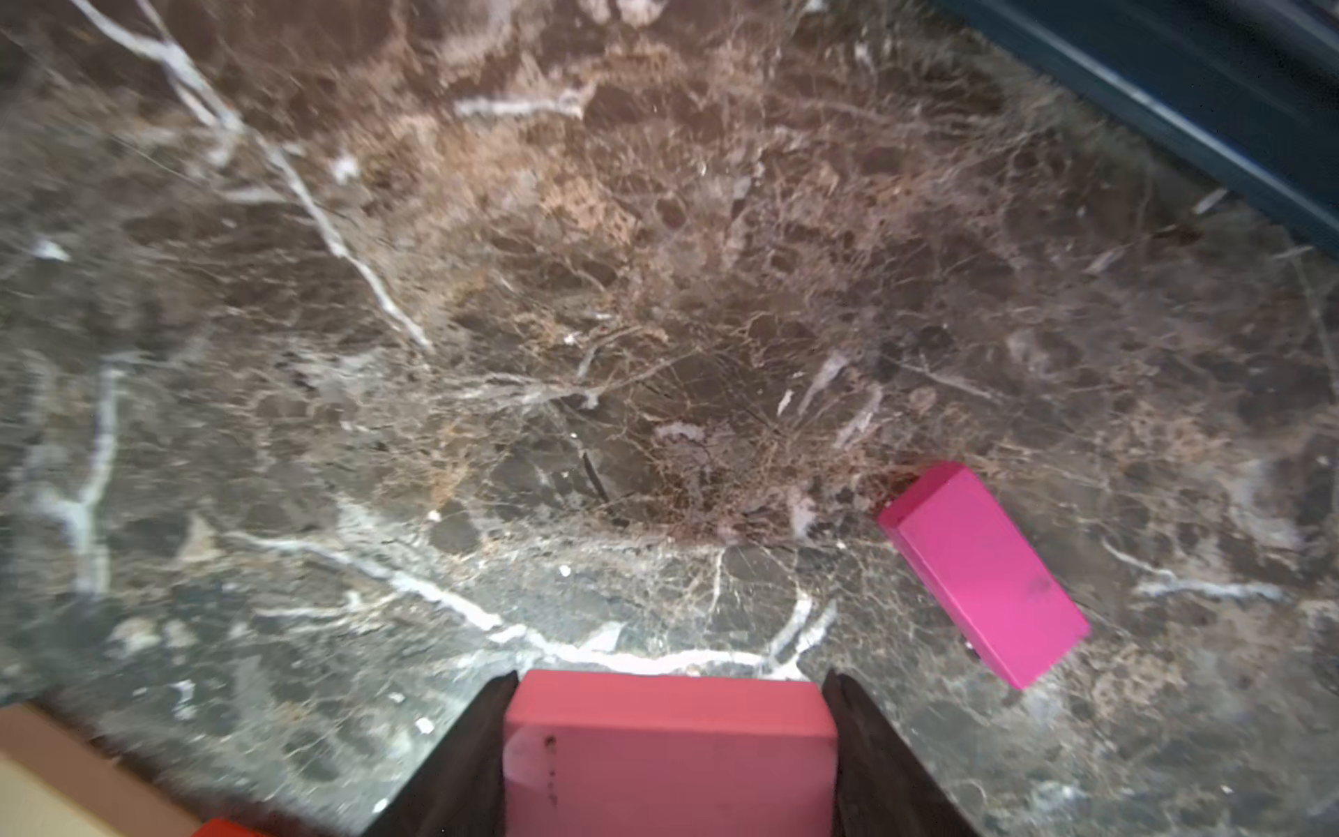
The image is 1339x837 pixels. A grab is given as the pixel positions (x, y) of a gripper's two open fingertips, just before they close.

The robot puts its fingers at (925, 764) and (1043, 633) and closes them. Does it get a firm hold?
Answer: No

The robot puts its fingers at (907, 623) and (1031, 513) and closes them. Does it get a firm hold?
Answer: Yes

